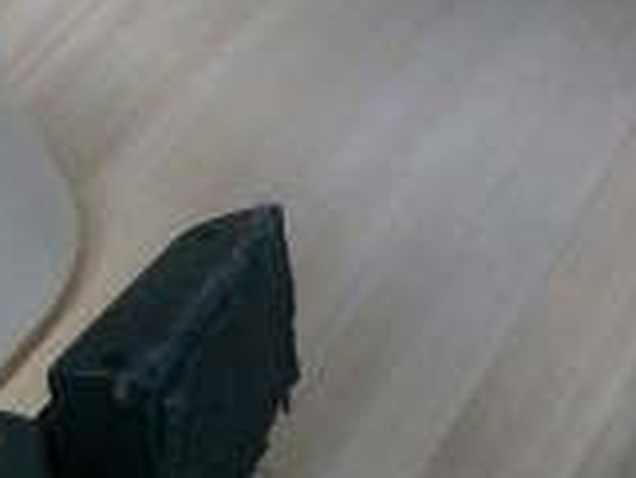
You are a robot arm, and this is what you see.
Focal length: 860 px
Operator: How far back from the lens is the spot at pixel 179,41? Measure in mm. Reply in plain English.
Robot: The spot at pixel 179,41 is at a depth of 189 mm.
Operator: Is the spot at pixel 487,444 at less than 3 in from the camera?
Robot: no
